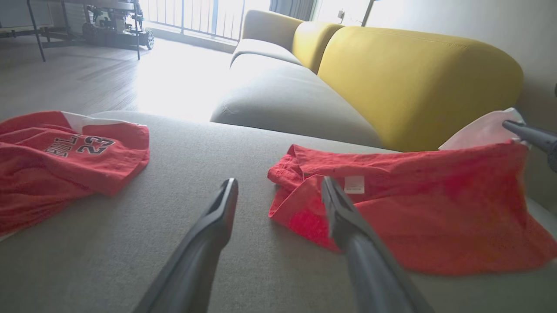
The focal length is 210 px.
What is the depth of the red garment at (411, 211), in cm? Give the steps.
Actual span ≈ 13.8 cm
Endpoints: (411, 152), (412, 270)
Apparent span = √((412 - 411)² + (270 - 152)²) = 118 px
Depth = focal length × actual span / apparent span = 210 × 13.8 / 118 = 24.6 cm
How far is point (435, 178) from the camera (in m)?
0.272
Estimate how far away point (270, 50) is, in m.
1.753
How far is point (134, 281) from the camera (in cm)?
16.8
